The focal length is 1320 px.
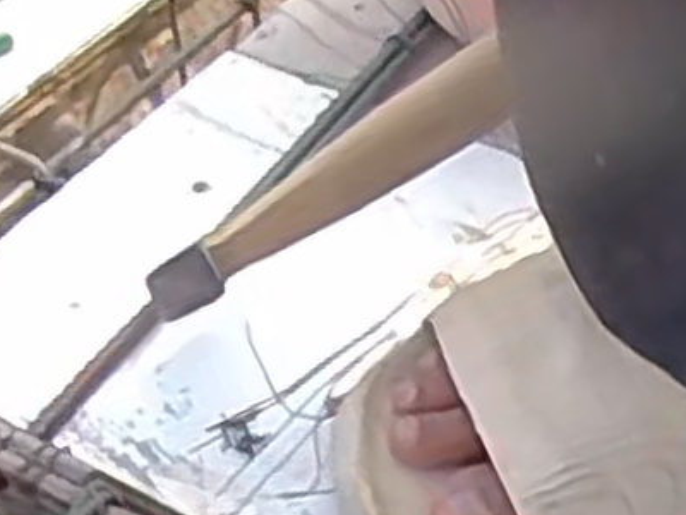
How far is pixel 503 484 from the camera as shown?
0.475m

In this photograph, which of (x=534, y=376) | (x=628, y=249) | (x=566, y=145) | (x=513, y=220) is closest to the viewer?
(x=566, y=145)

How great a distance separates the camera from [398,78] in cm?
71.6

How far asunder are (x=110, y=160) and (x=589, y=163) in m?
0.343

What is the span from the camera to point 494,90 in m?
0.498

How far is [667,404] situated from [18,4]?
0.484m

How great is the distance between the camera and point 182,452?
0.537 m

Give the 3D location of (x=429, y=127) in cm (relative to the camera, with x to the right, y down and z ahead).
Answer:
(3.1, -4.8, 49.7)

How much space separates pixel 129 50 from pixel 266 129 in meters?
0.176

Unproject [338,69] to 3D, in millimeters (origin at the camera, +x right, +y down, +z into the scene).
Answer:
(-3, -100, 712)

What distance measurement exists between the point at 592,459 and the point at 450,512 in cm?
5.2

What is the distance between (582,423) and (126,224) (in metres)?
0.263

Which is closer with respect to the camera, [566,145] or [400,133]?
[566,145]

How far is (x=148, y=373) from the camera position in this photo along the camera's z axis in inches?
22.35

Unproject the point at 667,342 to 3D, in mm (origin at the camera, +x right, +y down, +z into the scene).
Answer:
(103, 27, 443)

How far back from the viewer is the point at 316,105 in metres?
0.701

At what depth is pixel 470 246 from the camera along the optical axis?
0.627m

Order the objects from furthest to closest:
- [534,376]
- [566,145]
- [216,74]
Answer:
[216,74] → [534,376] → [566,145]

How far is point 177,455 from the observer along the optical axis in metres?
0.535

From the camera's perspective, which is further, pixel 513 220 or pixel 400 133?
pixel 513 220

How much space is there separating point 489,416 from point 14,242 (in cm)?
25.7

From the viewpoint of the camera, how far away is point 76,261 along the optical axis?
61.6cm
